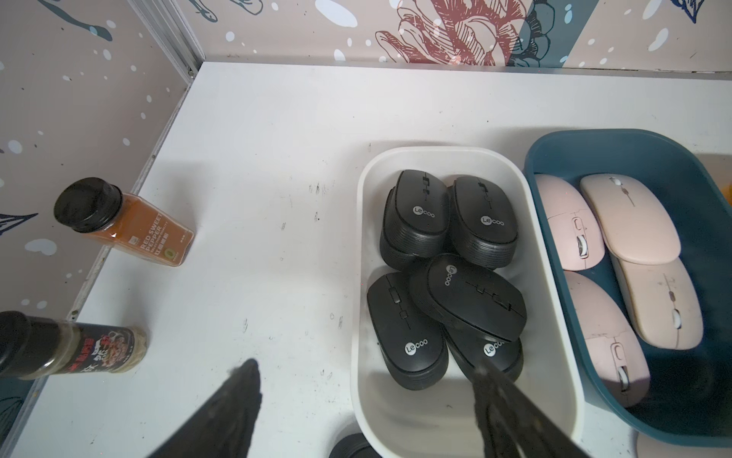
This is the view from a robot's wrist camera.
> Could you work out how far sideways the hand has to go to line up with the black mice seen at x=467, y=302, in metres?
It comes to 0.085 m right.
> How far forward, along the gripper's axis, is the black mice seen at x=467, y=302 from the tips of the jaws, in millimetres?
I'd say 100 mm.
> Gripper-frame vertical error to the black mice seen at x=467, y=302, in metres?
Shift 0.062 m down.
